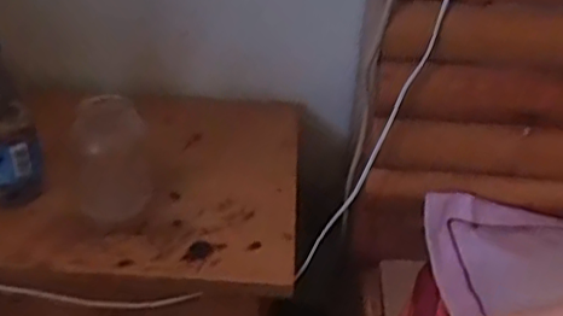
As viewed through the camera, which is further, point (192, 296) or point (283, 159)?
point (283, 159)

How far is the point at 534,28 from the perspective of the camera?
684 millimetres

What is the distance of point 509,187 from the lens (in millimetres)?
825

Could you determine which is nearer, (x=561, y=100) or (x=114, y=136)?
(x=561, y=100)

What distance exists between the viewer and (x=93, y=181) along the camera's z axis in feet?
2.65

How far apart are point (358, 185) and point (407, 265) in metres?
0.14

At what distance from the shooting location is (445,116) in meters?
0.77

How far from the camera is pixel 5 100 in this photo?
0.79 metres

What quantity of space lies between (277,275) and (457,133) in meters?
0.23

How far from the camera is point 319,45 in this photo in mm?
914

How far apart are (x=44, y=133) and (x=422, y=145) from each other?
0.39m

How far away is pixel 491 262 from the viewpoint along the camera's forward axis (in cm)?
80.1

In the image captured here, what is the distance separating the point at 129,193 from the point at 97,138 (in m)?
0.08

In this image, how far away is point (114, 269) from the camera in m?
0.79

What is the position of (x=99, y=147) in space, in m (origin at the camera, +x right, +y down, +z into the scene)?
(-0.183, -0.010, 0.775)

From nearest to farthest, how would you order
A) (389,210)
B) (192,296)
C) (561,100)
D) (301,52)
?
(561,100) < (192,296) < (389,210) < (301,52)

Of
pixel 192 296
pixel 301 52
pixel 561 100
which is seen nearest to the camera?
pixel 561 100

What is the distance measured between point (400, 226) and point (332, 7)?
254 millimetres

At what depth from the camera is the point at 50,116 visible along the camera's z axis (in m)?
0.78

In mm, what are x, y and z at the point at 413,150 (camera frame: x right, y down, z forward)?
(140, -8, 826)

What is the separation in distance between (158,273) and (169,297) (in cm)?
2.7

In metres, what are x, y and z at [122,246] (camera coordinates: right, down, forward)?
(-0.163, 0.091, 0.792)
